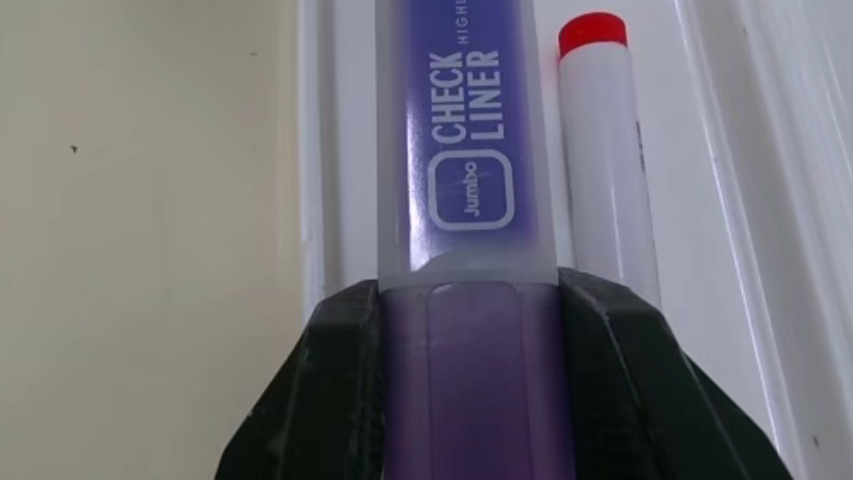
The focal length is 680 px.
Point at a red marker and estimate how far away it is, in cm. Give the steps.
Pixel: (610, 175)
Edges: (566, 167), (641, 158)
Size in pixels = sqrt((641 - 566)^2 + (167 - 158)^2) = 76 px
Real size: about 1.4 cm
Distance = focal length * real size / size in pixels = 680 * 1.4 / 76 = 12.5 cm
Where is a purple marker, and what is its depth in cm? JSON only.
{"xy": [471, 138], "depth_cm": 9.3}
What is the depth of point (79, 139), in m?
0.133
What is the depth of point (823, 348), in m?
0.125
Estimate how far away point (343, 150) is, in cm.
13.6
